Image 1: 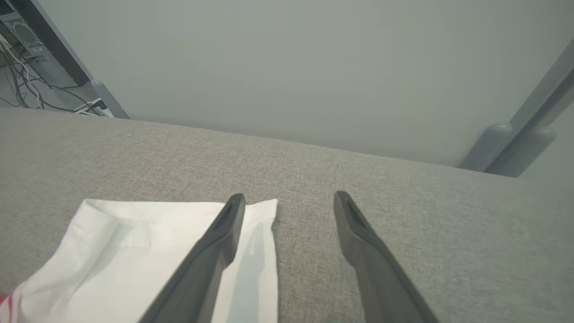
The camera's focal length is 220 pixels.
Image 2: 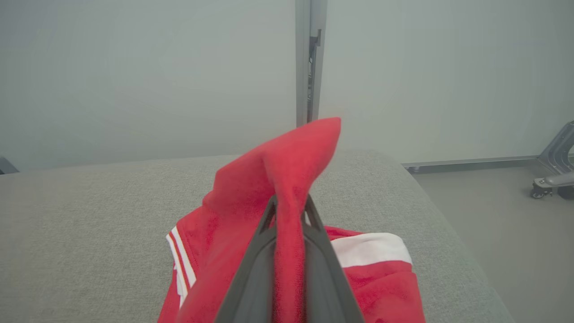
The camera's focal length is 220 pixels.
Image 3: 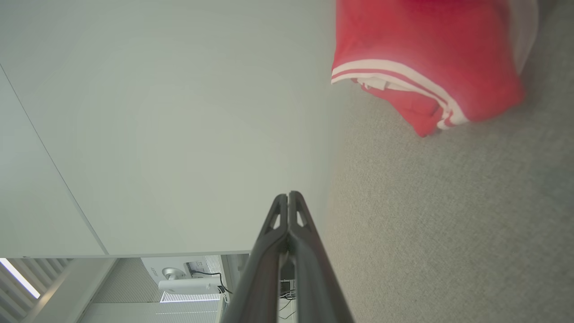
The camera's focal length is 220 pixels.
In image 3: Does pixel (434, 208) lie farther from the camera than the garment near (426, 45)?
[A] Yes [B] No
A
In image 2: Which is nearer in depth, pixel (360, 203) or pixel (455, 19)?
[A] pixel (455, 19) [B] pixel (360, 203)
B
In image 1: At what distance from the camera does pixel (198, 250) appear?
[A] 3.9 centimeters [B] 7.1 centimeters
B
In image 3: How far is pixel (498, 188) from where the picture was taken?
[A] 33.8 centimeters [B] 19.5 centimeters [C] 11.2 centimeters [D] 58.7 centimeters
C
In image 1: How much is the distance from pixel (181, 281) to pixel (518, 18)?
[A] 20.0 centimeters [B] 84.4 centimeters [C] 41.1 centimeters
C
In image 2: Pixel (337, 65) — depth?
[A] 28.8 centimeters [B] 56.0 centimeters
B
